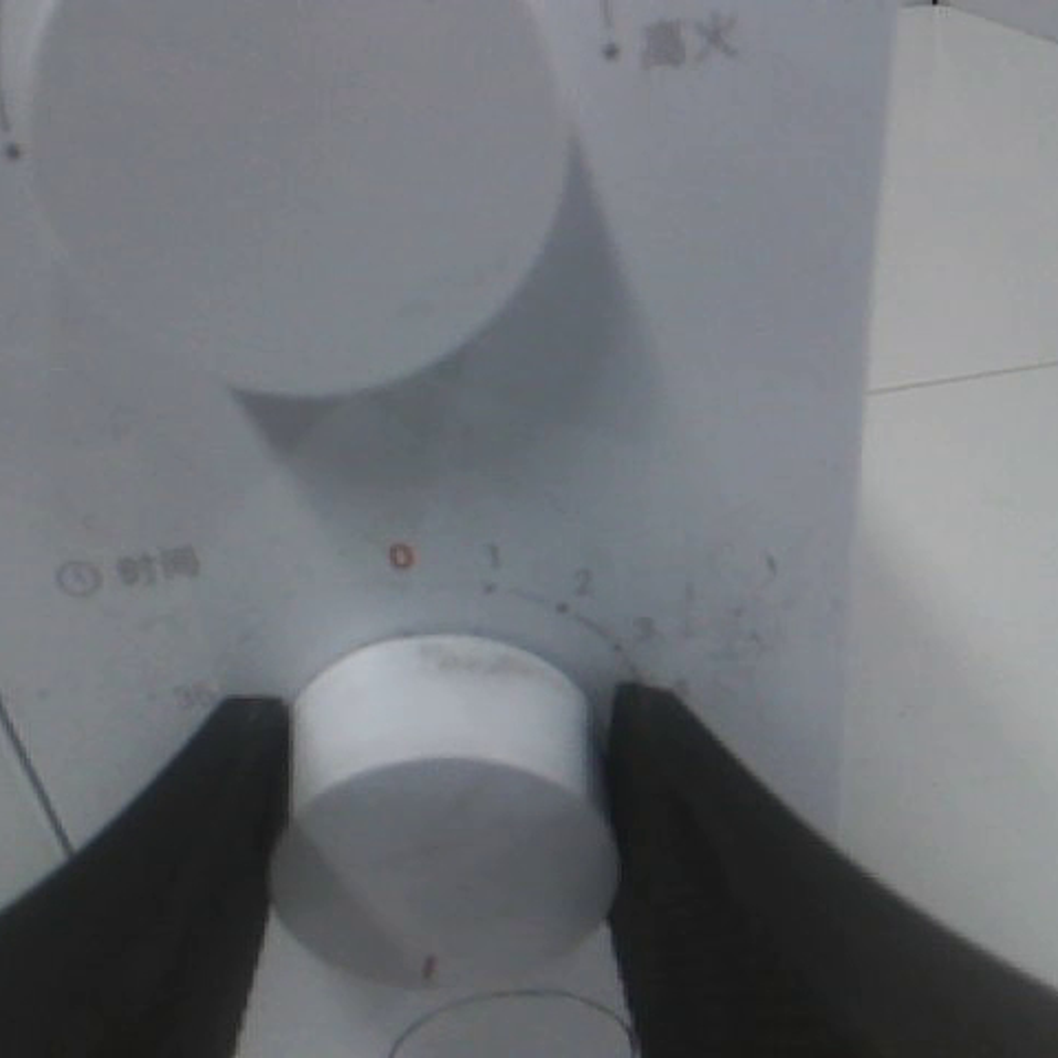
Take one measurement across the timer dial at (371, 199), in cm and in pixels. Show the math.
Real size ≈ 3.5 cm
Edge pixels: (42, 199), (558, 199)
Size in pixels = 558 - 42 = 516 px
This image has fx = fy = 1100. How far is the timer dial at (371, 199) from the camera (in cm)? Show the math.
Distance from the camera = focal length · real size / size in pixels = 1100 · 3.5 / 516 = 7.5 cm
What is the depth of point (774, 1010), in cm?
6.8
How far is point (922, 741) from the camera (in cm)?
25.6
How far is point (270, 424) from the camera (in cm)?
10.3
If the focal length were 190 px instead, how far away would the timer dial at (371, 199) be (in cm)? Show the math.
Distance from the camera = focal length · real size / size in pixels = 190 · 3.5 / 516 = 1.3 cm
